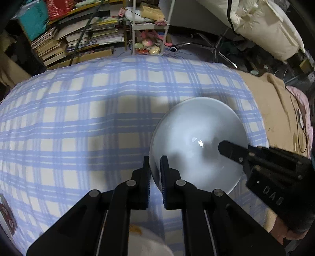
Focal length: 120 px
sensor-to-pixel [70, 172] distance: 14.1 cm.
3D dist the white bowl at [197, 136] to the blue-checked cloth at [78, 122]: 17.6 cm.
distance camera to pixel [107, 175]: 14.7 cm.
